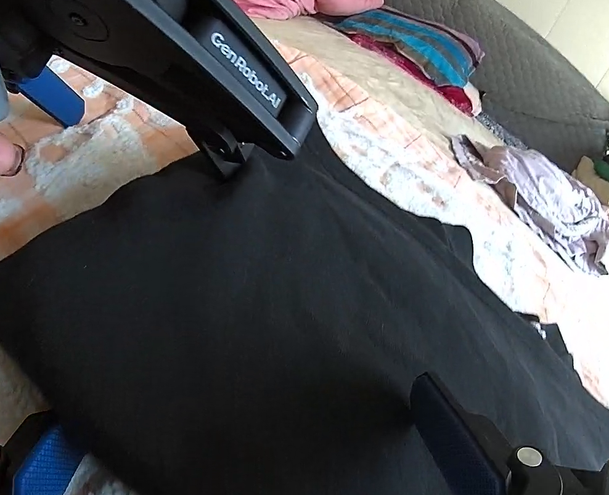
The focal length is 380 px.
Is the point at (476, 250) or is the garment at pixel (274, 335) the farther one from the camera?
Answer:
the point at (476, 250)
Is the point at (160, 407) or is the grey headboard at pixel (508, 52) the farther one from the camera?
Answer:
the grey headboard at pixel (508, 52)
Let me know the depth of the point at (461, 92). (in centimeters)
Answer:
~139.7 cm
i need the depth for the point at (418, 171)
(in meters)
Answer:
~0.390 m
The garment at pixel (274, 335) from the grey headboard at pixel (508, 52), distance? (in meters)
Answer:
~1.998 m
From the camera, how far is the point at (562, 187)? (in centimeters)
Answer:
~62.8 cm
